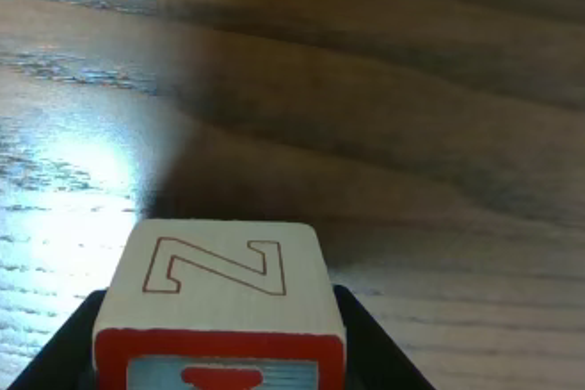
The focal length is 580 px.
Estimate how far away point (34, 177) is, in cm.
10.6
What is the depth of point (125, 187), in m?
0.105
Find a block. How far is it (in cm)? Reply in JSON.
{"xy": [219, 326], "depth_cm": 6.9}
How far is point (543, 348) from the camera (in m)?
0.106
